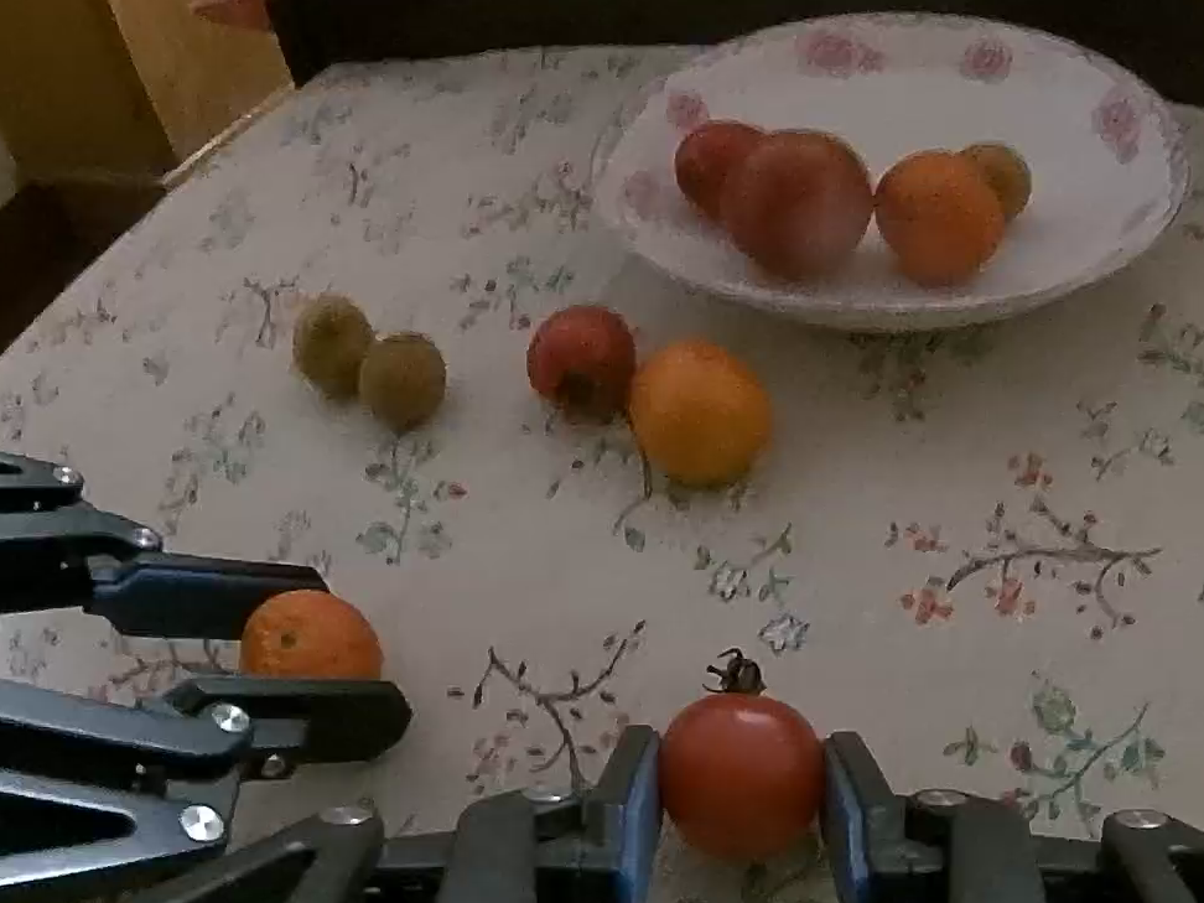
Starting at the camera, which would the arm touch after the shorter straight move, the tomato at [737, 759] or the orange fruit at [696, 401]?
The tomato

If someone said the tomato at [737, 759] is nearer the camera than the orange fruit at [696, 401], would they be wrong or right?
Right

